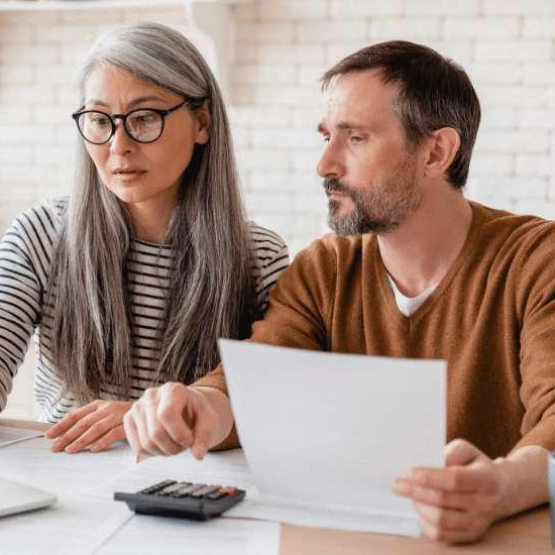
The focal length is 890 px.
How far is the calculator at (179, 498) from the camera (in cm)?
107.3
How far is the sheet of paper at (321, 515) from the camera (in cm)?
107.8
